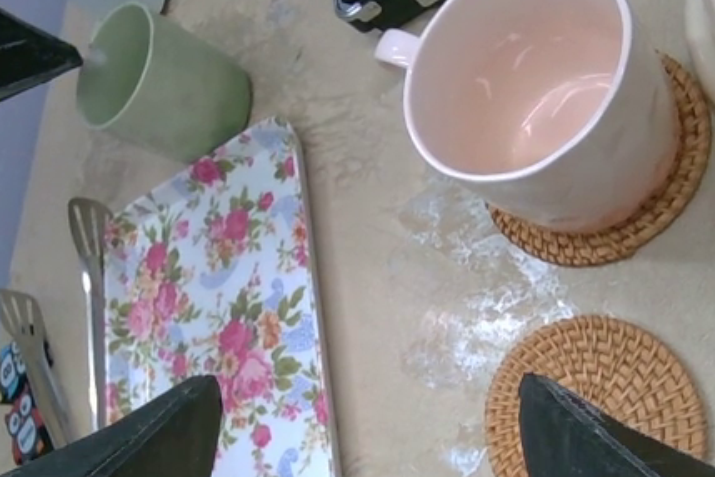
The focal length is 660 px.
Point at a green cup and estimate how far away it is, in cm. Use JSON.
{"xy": [155, 85], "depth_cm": 40.6}
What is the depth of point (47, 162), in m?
0.654
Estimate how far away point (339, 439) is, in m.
0.373
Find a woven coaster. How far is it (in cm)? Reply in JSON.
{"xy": [604, 359], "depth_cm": 28.7}
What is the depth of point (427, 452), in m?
0.337
